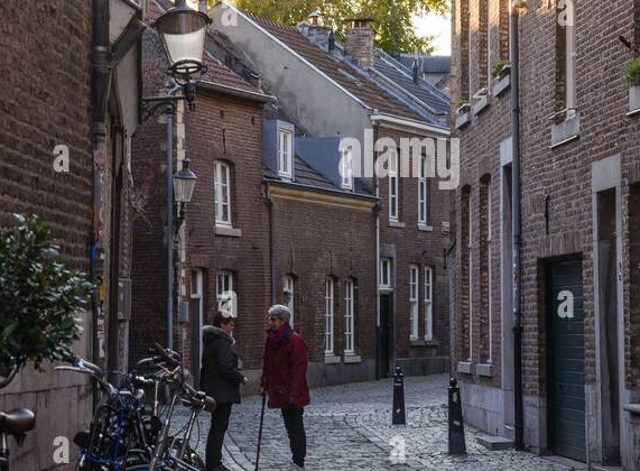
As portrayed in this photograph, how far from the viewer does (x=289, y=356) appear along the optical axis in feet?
59.3

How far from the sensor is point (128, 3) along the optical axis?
13667mm

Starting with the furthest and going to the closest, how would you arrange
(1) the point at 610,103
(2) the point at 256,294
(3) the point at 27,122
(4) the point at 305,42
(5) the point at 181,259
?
(4) the point at 305,42 > (2) the point at 256,294 > (5) the point at 181,259 > (1) the point at 610,103 > (3) the point at 27,122

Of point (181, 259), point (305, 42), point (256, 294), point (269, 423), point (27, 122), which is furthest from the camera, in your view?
point (305, 42)

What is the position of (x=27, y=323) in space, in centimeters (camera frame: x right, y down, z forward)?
(-128, 38, 770)

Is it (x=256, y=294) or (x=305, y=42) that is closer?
(x=256, y=294)

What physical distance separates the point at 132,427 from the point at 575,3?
36.9ft

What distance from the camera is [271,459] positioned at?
2041cm

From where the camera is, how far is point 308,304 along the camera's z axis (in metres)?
43.3

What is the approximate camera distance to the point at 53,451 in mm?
11407

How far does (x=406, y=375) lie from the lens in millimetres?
48718

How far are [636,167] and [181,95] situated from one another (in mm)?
4562

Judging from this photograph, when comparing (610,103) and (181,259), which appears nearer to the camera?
(610,103)

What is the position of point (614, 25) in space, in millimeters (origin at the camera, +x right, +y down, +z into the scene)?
(3081, -2197, 18100)

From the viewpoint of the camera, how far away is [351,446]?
22498mm

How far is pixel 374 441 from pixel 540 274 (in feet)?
12.9

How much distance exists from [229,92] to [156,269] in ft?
16.6

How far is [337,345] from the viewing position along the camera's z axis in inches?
1776

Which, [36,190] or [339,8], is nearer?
[36,190]

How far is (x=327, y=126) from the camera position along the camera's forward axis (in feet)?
154

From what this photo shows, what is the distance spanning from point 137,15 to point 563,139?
751 centimetres

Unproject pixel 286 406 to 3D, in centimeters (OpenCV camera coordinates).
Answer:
(-34, 174, 1779)

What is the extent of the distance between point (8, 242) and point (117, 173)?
9.24 meters
